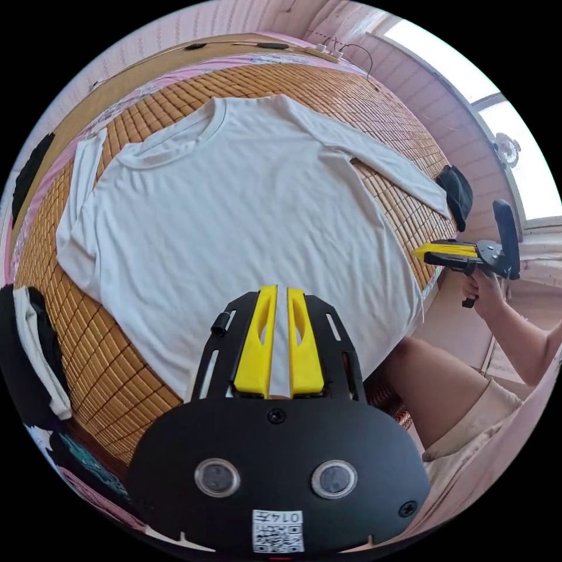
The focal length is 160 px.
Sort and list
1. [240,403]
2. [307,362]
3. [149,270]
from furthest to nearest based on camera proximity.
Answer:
[149,270] > [307,362] > [240,403]

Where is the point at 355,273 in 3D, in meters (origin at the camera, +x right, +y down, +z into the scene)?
(0.122, -0.022, 0.269)

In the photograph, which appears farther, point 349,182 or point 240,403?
point 349,182

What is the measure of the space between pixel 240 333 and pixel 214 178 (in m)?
0.257

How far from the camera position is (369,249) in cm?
27.6

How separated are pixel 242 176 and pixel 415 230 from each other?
40.7 centimetres

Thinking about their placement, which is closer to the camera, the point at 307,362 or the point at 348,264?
the point at 307,362

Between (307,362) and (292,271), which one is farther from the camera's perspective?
(292,271)

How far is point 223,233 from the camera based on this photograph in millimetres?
223

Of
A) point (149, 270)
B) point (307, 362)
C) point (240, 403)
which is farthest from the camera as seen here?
point (149, 270)

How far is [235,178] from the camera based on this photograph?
0.742 feet

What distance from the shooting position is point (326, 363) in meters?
0.069

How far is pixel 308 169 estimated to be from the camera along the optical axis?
254mm

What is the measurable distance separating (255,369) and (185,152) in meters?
0.347

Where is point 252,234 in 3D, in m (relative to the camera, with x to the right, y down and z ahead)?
(-0.047, -0.075, 0.232)

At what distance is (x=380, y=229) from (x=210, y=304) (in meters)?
0.330

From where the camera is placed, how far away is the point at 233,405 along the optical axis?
48 mm

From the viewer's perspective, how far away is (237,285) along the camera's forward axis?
0.226 metres

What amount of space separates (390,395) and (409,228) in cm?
49.5

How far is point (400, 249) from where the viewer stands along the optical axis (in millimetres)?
297

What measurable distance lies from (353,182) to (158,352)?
0.449 m

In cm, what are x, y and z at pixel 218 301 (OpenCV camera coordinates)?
(-9.3, 2.1, 22.0)

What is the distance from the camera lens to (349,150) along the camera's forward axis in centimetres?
26.5
